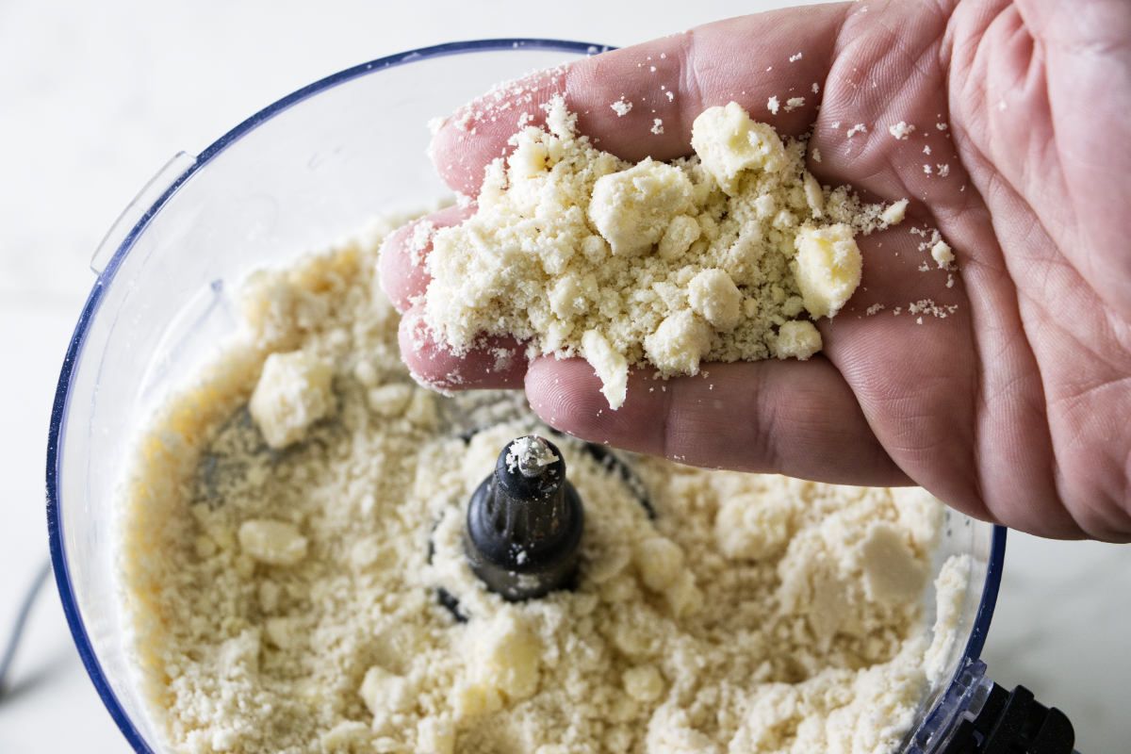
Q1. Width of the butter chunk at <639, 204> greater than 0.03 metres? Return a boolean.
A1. false

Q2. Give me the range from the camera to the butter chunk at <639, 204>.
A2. around 0.226 metres

